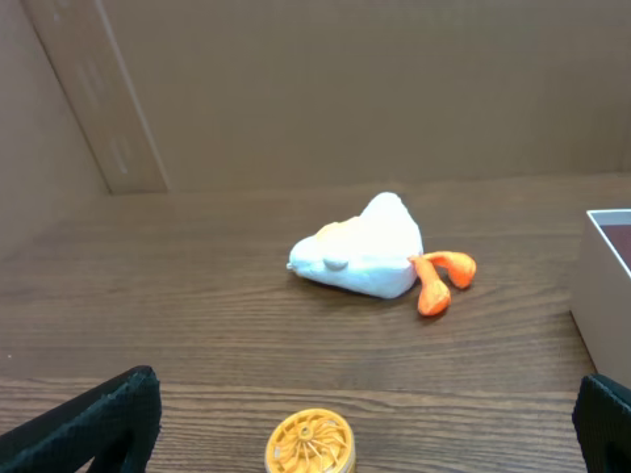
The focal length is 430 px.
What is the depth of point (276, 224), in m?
0.54
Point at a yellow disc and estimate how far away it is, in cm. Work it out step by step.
Pixel: (312, 440)
Endpoints: (268, 440), (352, 440)
Span in the image = 352 - 268 = 84 px
Real span: about 4.9 cm
Distance = focal length * real span / span in the image = 430 * 4.9 / 84 = 25.1 cm
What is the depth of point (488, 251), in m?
0.44
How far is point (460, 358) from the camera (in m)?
0.32
